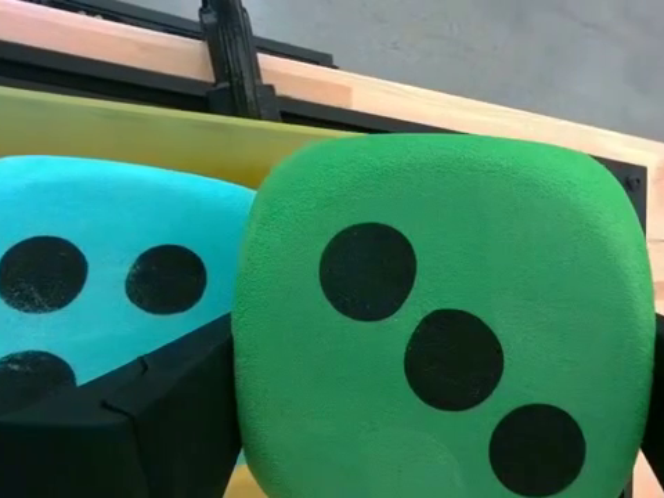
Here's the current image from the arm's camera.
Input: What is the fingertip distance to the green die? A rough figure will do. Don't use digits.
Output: Three centimetres.
